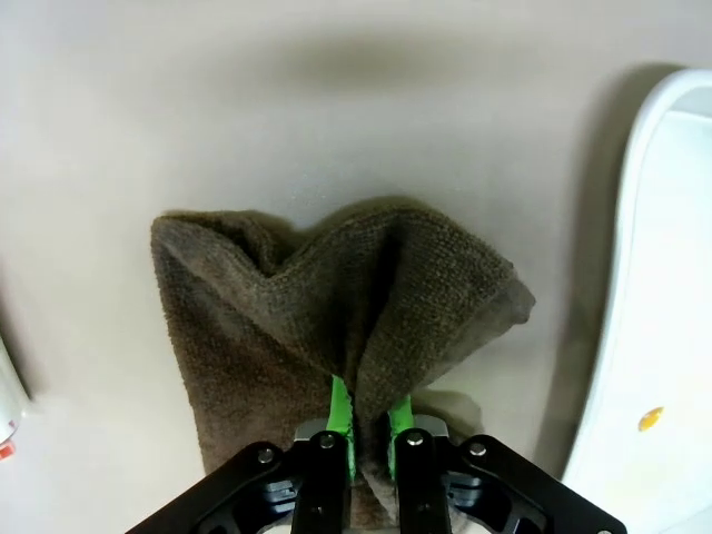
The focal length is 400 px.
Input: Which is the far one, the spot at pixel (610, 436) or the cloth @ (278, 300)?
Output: the spot at pixel (610, 436)
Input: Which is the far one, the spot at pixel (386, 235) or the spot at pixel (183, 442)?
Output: the spot at pixel (183, 442)
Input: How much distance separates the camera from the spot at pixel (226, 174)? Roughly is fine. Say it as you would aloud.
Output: thirteen centimetres
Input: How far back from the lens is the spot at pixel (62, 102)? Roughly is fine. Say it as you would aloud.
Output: twelve centimetres
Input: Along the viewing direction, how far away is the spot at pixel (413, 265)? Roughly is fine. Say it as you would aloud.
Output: twelve centimetres
